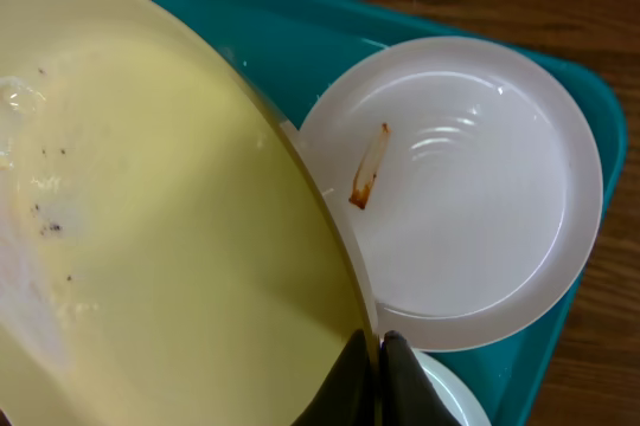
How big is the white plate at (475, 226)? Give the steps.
Actual size ≈ 18.5 cm
Edge pixels: (400, 44), (528, 323)
Apparent size = sqrt((528 - 400)^2 + (323 - 44)^2) = 307 px
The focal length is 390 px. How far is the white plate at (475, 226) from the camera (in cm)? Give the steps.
Distance from the camera = focal length * actual size / apparent size = 390 * 18.5 / 307 = 23.5 cm
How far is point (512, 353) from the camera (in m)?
0.259
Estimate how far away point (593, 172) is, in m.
0.223
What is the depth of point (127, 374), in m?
0.135
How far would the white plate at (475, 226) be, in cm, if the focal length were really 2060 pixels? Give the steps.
Distance from the camera = focal length * actual size / apparent size = 2060 * 18.5 / 307 = 124.1 cm
